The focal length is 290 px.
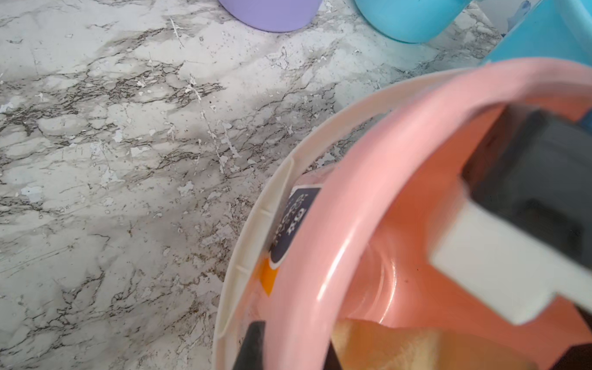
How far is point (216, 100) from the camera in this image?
327mm

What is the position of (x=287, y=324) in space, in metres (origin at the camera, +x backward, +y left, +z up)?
(-0.065, 0.002, -0.028)

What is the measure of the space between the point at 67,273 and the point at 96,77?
0.187 meters

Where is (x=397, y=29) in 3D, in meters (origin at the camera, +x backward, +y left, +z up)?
(-0.443, -0.154, 0.222)

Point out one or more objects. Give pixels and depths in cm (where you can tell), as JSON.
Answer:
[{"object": "pink bucket", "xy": [314, 245], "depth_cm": 6.7}, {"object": "white handle", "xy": [256, 237]}]

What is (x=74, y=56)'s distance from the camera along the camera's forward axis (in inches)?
11.57

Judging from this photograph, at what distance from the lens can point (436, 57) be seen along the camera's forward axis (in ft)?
1.572

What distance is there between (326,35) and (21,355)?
45.7 cm

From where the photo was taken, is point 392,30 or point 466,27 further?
point 466,27

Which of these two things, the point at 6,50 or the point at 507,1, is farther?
the point at 507,1

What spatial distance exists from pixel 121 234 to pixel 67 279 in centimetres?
4.8

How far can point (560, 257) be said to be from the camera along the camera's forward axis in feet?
0.219

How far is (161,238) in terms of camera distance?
259mm

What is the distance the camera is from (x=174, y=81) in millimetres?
319

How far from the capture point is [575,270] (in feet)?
0.218

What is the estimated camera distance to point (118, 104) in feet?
0.950

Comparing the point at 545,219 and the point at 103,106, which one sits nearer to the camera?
the point at 545,219

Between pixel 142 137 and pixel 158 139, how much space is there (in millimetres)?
16
